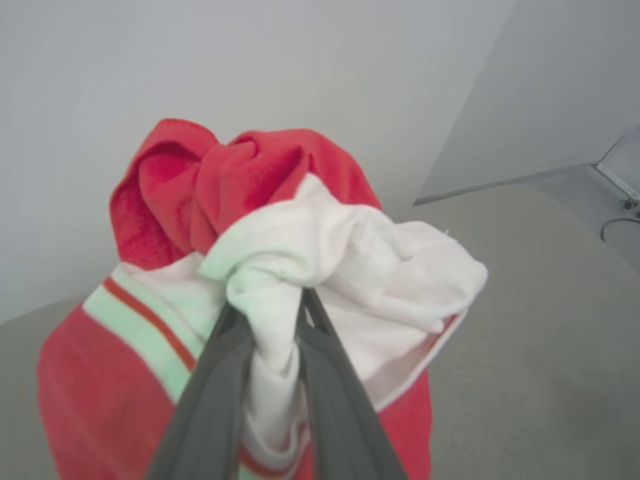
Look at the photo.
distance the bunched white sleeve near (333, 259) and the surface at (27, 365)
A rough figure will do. 0.51 metres.
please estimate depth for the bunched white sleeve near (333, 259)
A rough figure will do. 0.09 metres.
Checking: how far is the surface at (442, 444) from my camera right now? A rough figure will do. 0.38 metres.
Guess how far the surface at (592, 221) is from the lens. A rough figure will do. 1.29 metres.
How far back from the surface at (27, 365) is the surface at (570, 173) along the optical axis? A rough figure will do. 1.10 metres.
